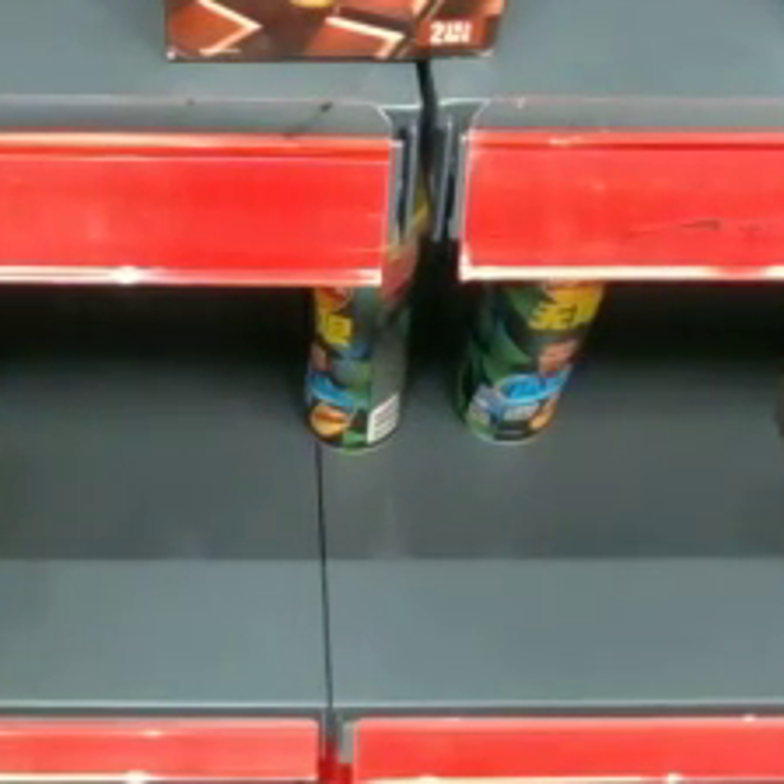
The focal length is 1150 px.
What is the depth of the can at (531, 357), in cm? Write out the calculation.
Physical size ≈ 6.1 cm
Opposite edges: (469, 337), (572, 371)
Size in the image = sqrt((572 - 469)^2 + (371 - 337)^2) = 108 px
Distance from the camera = focal length * physical size / size in the image = 1150 * 6.1 / 108 = 65.0 cm
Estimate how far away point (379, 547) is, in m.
0.650
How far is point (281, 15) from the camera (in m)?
0.303
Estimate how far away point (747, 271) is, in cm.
31.8
